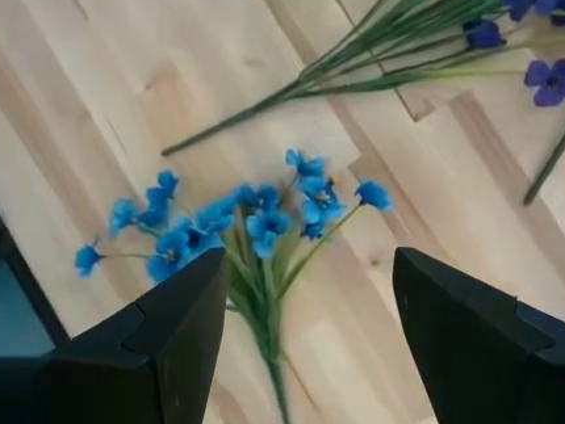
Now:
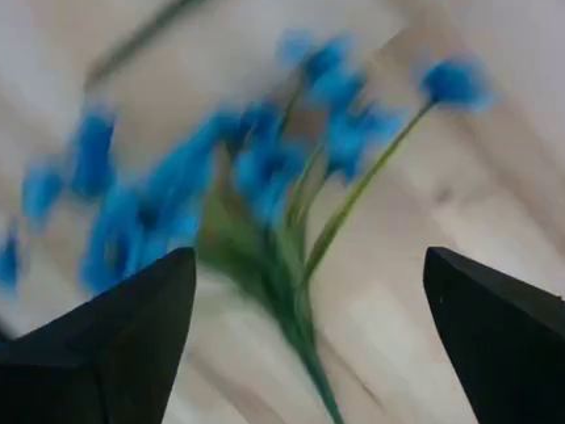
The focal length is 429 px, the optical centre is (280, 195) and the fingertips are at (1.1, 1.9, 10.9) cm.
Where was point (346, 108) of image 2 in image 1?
[316, 197]
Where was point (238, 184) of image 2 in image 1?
[247, 232]
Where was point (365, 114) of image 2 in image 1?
[325, 203]
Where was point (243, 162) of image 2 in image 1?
[252, 220]
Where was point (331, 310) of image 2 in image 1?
[293, 333]
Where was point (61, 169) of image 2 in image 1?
[136, 206]
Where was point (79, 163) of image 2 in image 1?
[151, 205]
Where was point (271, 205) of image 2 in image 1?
[265, 249]
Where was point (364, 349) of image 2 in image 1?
[312, 366]
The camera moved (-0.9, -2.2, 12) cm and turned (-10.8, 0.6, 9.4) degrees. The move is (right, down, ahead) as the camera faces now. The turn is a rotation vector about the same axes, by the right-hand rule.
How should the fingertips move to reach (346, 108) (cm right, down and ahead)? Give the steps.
Same point in image 1: (316, 197)
Lens distortion: small
With the camera's turn undone = (316, 197) rotated by (10.8, -0.6, -9.4) degrees = (305, 110)
Shift in x = 305 - 346 = -41 px
Pixels from centre = 305 - 280 = 25 px
Depth = (focal length · move right - pixels from centre · move ahead) / shift = (429 · (-0.9) - 25 · 12) / (-41) = (-386.1 - 300) / (-41) = -686.1 / (-41) = 16.7 cm
Right of the camera = (x - centre x) · depth / focal length = (346 - 280) · 16.7 / 429 = 2.6 cm
Down from the camera = (y - centre y) · depth / focal length = (108 - 195) · 16.7 / 429 = -3.4 cm
From the fingertips = (right, down, depth) - fingertips = (2.6, -3.4, 16.7) - (1.1, 1.9, 10.9) = (1.5, -5.3, 5.8) cm
If I closed now, would that point be between the fingertips? no
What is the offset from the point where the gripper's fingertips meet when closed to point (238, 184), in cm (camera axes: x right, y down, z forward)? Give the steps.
Same point in image 1: (247, 232)
Lens distortion: small
With the camera's turn undone = (247, 232) rotated by (10.8, -0.6, -9.4) degrees = (242, 157)
Shift in y = 157 - 184 = -27 px
Pixels from centre = 157 - 195 = -38 px
Depth = (focal length · move down - pixels from centre · move ahead) / shift = (429 · (-2.2) - (-38) · 12) / (-27) = (-943.8 - (-456)) / (-27) = -487.8 / (-27) = 18.1 cm
Right of the camera = (x - centre x) · depth / focal length = (238 - 280) · 18.1 / 429 = -1.8 cm
Down from the camera = (y - centre y) · depth / focal length = (184 - 195) · 18.1 / 429 = -0.5 cm
From the fingertips = (right, down, depth) - fingertips = (-1.8, -0.5, 18.1) - (1.1, 1.9, 10.9) = (-2.9, -2.4, 7.2) cm
If I closed now, would that point be between the fingertips? no
